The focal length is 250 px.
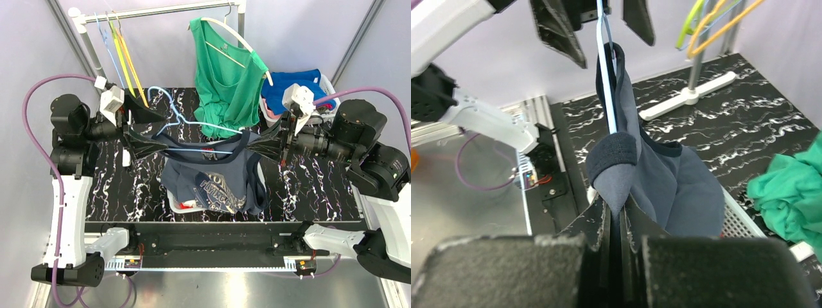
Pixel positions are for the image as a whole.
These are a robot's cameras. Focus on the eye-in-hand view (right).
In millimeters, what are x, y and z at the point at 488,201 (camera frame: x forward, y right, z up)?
(686, -357, -124)

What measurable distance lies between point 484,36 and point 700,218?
715mm

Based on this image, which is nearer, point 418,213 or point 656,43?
point 418,213

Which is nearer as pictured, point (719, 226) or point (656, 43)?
point (719, 226)

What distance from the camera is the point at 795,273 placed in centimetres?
3.1

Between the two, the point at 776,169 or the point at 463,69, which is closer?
the point at 776,169

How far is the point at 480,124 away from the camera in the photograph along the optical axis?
1.636 feet

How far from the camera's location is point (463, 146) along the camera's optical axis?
0.80m

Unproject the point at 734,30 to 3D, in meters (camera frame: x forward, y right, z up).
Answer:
(0.915, 0.424, 0.465)

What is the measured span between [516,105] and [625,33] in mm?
445

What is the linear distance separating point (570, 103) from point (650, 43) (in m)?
0.60

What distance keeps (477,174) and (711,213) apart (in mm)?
653

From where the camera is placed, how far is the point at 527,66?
0.79 metres

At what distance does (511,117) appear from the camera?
558 millimetres

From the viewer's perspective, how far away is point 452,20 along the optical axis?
34.2 centimetres

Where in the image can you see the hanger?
[604,68]

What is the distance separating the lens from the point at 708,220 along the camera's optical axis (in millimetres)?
469

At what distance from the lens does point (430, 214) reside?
26.64 inches
